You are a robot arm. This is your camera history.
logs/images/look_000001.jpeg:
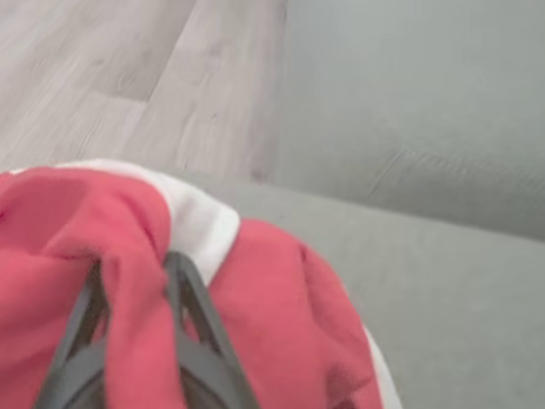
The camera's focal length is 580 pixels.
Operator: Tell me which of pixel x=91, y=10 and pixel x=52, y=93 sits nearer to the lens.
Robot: Pixel x=52, y=93.
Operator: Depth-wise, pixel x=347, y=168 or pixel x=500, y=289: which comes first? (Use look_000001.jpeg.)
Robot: Pixel x=500, y=289.
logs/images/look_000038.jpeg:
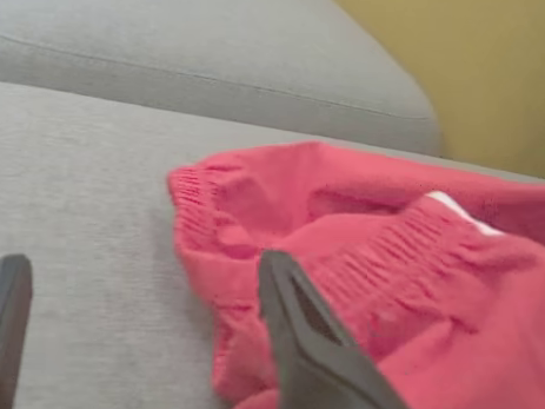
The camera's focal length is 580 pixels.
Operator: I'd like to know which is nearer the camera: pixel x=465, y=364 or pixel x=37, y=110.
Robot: Pixel x=465, y=364.
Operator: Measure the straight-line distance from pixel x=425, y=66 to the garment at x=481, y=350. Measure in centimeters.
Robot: Roughly 70.6 centimetres.
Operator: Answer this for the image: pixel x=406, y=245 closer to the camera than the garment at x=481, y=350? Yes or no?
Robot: No.
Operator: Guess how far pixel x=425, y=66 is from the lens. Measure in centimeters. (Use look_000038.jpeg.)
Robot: Roughly 80.9 centimetres.
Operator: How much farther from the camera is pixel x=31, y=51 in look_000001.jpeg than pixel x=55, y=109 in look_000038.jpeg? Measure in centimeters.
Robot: 90.6 centimetres.
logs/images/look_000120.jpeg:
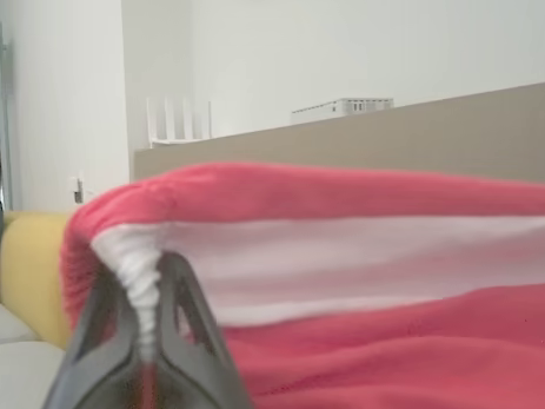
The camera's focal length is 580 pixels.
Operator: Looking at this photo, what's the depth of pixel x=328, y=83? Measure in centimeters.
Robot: Roughly 157.2 centimetres.
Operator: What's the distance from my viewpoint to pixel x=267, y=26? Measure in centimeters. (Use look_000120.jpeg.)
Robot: Roughly 174.7 centimetres.
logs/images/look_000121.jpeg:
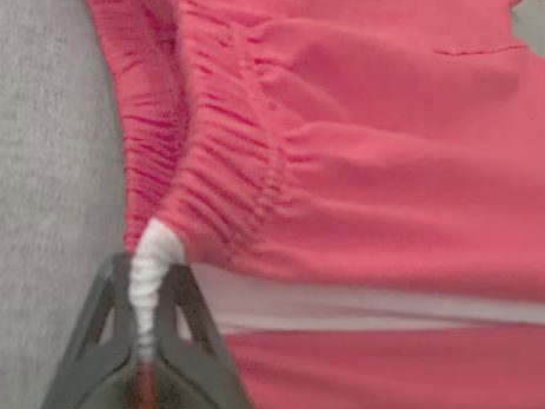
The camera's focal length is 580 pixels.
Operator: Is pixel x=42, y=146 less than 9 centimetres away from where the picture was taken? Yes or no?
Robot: No.
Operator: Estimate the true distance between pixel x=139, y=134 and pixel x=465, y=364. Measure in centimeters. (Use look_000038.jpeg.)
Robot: Roughly 23.1 centimetres.
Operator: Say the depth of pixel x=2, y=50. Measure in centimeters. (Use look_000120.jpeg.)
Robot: Roughly 321.1 centimetres.
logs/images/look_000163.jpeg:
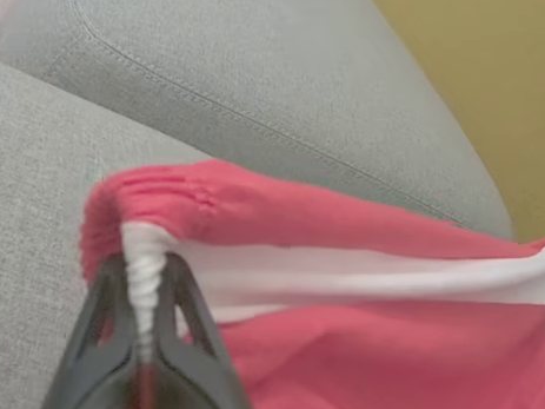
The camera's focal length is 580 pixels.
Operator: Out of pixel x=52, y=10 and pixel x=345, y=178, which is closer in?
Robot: Pixel x=52, y=10.
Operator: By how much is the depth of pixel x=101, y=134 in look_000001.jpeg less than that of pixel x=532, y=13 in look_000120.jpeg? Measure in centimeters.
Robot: 15.5 centimetres.
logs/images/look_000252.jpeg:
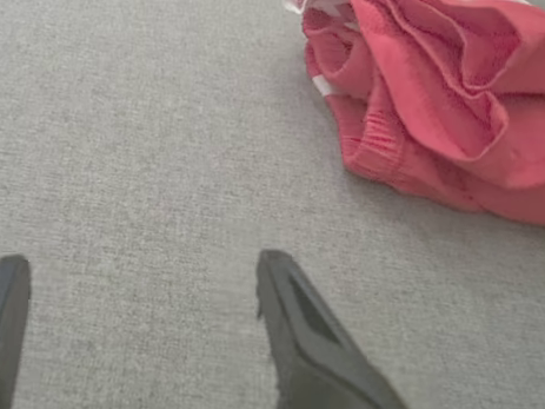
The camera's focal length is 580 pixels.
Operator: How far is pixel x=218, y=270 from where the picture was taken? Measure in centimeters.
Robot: Roughly 19.5 centimetres.
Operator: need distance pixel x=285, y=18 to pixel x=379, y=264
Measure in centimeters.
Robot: Roughly 20.2 centimetres.
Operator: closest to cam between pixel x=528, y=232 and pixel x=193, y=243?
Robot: Pixel x=193, y=243.
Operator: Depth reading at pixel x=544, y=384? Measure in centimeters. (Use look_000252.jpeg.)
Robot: Roughly 20.6 centimetres.
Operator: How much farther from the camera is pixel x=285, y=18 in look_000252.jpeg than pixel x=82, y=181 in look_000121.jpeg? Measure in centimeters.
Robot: 23.8 centimetres.
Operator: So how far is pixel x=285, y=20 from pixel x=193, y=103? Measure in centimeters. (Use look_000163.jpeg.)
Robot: Roughly 19.5 centimetres.
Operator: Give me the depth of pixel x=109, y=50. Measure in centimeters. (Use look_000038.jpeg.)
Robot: Roughly 51.2 centimetres.
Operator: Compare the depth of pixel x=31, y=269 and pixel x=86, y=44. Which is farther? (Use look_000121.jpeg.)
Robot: Pixel x=86, y=44.
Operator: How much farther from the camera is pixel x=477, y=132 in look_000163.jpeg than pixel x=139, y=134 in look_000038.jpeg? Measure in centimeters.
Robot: 53.9 centimetres.
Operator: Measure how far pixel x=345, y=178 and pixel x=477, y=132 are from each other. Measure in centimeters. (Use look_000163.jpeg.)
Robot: Roughly 39.4 centimetres.
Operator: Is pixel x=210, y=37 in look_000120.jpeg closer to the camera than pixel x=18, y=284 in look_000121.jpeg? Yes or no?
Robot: No.
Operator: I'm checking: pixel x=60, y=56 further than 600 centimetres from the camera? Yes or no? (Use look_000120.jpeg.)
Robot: No.
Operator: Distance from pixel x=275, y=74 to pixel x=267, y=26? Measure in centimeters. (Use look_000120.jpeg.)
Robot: Roughly 14.9 centimetres.
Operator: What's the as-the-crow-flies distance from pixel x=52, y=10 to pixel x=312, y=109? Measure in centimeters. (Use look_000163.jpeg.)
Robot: Roughly 24.6 centimetres.
